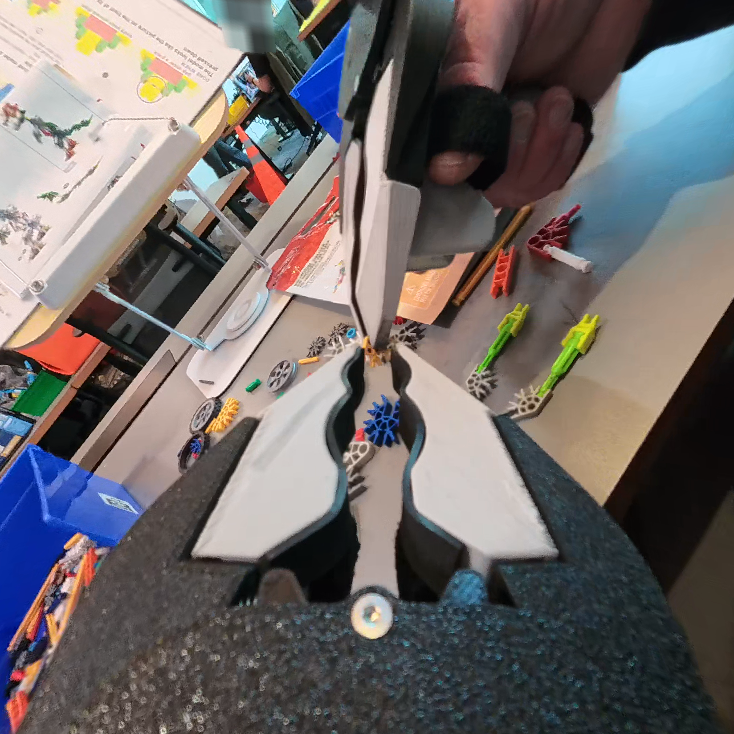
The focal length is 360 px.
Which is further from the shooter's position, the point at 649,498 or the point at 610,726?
the point at 649,498

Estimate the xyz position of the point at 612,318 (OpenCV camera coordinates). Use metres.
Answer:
(0.118, -0.023, 0.169)

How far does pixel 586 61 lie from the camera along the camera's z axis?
0.162 m

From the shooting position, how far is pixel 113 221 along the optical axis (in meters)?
0.346

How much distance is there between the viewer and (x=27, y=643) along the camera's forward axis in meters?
0.365

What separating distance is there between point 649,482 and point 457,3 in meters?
0.253

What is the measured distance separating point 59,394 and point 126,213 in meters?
1.720

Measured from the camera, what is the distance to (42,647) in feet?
1.105

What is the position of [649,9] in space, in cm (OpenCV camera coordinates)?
(11.9, -14.8, 15.4)

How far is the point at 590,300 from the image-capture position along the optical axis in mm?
182

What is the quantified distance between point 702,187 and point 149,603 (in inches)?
10.46

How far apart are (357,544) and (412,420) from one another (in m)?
0.122

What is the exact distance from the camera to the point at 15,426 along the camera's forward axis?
1.598 meters

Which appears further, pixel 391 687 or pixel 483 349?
pixel 483 349

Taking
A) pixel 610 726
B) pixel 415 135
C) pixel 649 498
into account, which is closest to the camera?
pixel 610 726

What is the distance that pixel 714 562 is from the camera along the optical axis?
172 mm

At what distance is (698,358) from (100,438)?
775 millimetres

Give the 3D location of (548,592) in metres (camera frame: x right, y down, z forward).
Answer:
(0.029, 0.037, 0.055)

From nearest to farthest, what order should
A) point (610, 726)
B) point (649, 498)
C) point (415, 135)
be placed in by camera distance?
1. point (610, 726)
2. point (415, 135)
3. point (649, 498)

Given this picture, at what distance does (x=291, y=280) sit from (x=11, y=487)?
1.250 feet

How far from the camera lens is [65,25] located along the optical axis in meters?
0.398

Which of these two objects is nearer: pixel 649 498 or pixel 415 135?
pixel 415 135

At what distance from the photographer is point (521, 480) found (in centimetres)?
7.4
